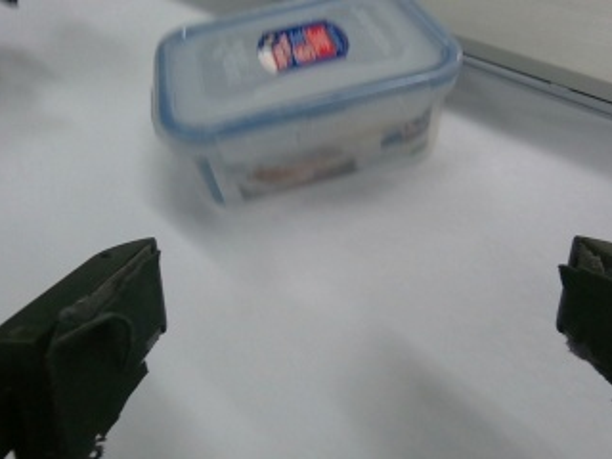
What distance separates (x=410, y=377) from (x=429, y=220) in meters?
0.068

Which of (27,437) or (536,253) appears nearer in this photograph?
(27,437)

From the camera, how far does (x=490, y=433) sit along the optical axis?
0.406 ft

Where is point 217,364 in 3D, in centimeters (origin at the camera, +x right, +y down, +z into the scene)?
(-3.1, 4.8, 14.9)

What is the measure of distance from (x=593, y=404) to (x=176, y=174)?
19.7 centimetres

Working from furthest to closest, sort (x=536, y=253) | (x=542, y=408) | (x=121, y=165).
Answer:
(x=121, y=165)
(x=536, y=253)
(x=542, y=408)

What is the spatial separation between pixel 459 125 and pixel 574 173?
5.8 centimetres

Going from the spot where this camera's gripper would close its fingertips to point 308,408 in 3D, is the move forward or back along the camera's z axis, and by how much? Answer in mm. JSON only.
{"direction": "forward", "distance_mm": 24}

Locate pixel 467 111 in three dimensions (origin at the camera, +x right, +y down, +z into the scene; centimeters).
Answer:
(8.6, -6.2, 21.6)

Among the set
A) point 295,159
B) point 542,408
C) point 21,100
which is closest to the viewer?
point 542,408

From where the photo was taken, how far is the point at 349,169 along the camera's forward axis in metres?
0.197

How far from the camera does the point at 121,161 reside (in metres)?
0.226

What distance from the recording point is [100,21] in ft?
1.101

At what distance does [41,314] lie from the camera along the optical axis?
63 millimetres

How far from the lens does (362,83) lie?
16.6 centimetres

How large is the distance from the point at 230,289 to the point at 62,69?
0.761 feet

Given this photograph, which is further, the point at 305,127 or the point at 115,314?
the point at 305,127

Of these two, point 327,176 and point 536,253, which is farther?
point 327,176

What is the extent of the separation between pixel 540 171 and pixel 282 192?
0.119m

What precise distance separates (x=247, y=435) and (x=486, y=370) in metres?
0.081

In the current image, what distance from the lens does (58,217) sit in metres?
0.206

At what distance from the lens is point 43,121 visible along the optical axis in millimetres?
258

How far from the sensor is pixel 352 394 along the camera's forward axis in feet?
0.448

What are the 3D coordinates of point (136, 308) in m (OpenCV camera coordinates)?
(-0.032, 0.015, 0.080)

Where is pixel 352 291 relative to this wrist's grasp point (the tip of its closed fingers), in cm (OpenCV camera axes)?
(0.4, 1.8, 4.8)

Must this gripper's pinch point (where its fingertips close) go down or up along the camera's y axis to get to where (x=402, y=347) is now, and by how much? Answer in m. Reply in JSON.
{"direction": "down", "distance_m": 0.035}

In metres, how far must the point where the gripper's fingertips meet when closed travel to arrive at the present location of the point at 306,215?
0.077
